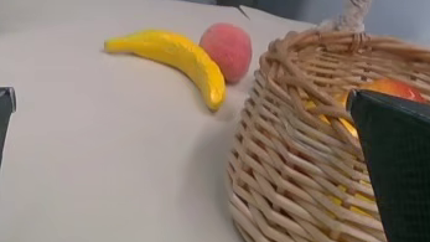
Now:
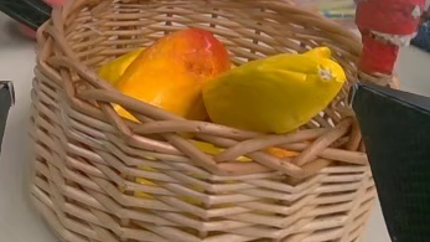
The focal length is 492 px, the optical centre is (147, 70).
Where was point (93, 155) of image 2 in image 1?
[312, 167]
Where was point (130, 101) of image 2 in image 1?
hidden
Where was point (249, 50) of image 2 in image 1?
out of view
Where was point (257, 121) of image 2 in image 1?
out of view
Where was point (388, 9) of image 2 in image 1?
out of view
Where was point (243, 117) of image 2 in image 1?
out of view
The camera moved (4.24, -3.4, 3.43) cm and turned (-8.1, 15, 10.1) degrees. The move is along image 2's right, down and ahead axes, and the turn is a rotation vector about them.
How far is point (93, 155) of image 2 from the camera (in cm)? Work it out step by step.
In image 1: (312, 167)
Lens distortion: small
Corrected for the turn = (312, 167) rotated by (8.1, -15, -10.1) degrees = (184, 76)
Parallax in x = 184 - 93 = 91 px
Pixels from centre = 184 - 147 = 37 px
Depth = (focal length * move right - pixels from centre * move ahead) / parallax = (492 * 4.24 - 37 * 3.43) / 91 = (2086.08 - 126.91) / 91 = 1959.17 / 91 = 21.5 cm
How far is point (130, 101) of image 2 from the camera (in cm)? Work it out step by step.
In image 1: hidden, so can't triangulate
Depth by eye: about 19.4 cm
